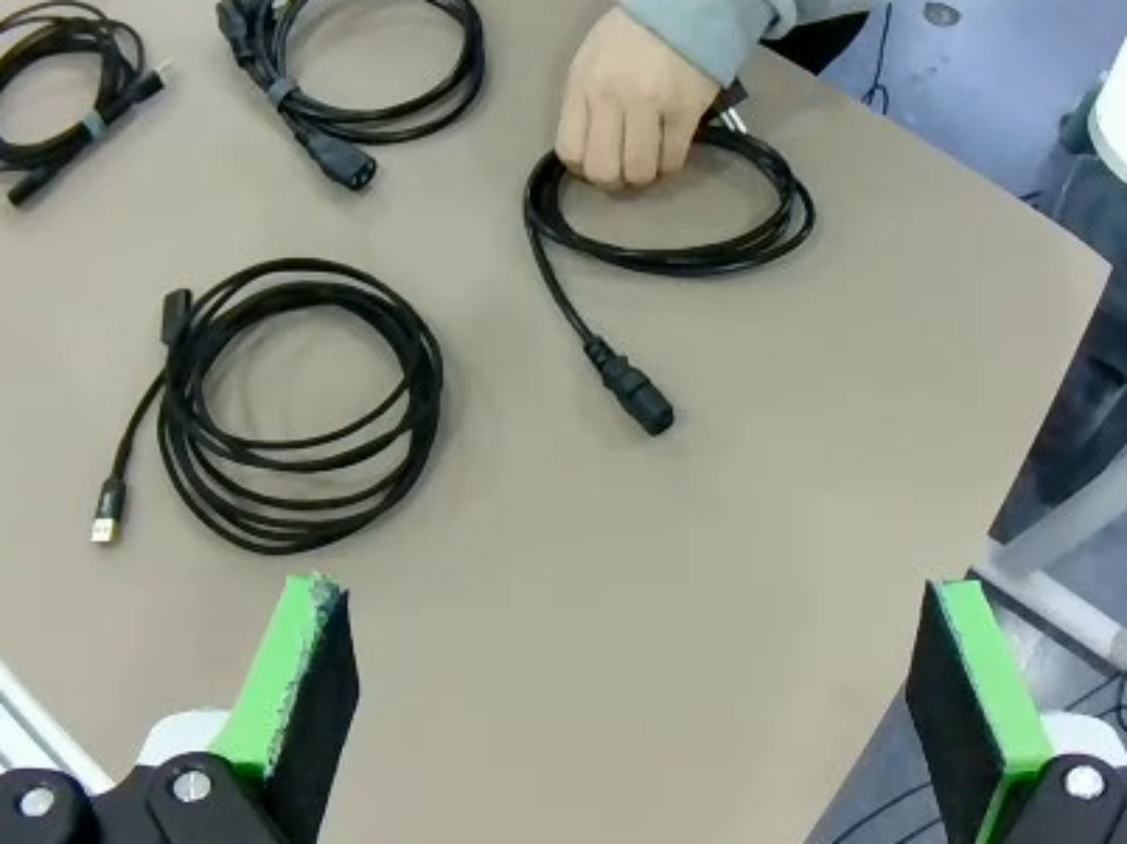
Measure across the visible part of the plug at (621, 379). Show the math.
Real span: about 6.2 cm
Opposite edges: (586, 344), (669, 427)
Span in the image = sqrt((669 - 586)^2 + (427 - 344)^2) = 117 px
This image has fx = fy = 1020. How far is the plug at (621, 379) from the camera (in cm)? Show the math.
Depth = focal length * real span / span in the image = 1020 * 6.2 / 117 = 54.1 cm
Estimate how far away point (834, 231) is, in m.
0.603
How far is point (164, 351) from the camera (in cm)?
53.1
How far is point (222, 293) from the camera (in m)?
0.547
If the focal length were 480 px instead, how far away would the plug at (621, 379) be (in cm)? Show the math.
Depth = focal length * real span / span in the image = 480 * 6.2 / 117 = 25.4 cm
